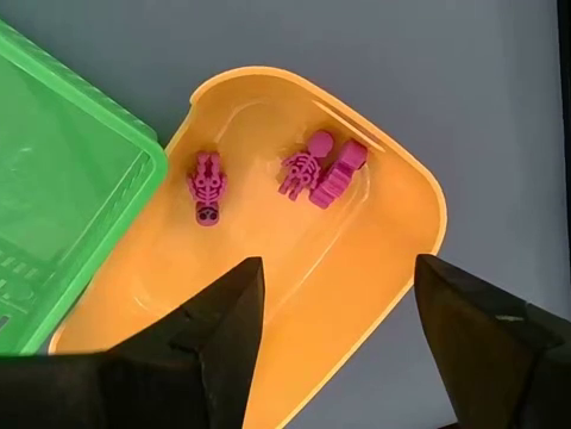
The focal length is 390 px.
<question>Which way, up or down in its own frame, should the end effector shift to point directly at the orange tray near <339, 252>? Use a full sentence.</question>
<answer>For pointing at the orange tray near <339, 252>, the required vertical shift in the gripper's own frame is down.</answer>
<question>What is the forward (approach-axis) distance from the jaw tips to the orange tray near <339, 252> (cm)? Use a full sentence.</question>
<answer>The approach depth from the fingertips to the orange tray near <339, 252> is about 8.3 cm.</answer>
